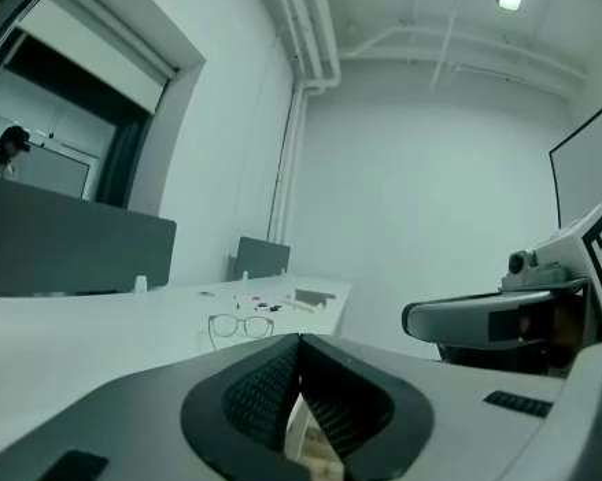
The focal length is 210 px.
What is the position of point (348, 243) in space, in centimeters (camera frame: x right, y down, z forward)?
(44.2, 2.6, 188.1)

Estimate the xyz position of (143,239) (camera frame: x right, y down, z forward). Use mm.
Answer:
(-500, -2, 564)

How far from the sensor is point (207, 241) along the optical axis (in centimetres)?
100.0

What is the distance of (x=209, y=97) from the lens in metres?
0.833

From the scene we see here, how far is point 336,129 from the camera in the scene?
203.0 cm

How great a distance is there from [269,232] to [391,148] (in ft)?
4.793

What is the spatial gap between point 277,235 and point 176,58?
1423mm

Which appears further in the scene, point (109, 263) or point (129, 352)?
point (109, 263)

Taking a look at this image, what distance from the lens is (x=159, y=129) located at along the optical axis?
2.469 feet

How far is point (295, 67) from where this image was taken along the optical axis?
1832 mm

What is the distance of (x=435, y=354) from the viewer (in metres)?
1.623

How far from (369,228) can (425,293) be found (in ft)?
2.614

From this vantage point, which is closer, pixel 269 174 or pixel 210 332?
pixel 210 332

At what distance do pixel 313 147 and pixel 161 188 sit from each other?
5.615 feet

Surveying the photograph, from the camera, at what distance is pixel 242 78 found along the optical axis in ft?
3.472

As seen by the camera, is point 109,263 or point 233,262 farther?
point 233,262

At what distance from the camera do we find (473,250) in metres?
1.620

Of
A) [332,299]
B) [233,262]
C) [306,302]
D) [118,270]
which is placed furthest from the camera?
[233,262]

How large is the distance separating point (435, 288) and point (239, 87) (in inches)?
86.26

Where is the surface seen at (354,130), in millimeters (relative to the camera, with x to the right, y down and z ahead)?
(564, -1152, 1984)

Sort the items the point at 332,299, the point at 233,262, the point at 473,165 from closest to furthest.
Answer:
the point at 332,299
the point at 233,262
the point at 473,165

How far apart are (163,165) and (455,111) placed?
273.8 cm

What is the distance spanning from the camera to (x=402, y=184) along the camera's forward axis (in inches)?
71.77
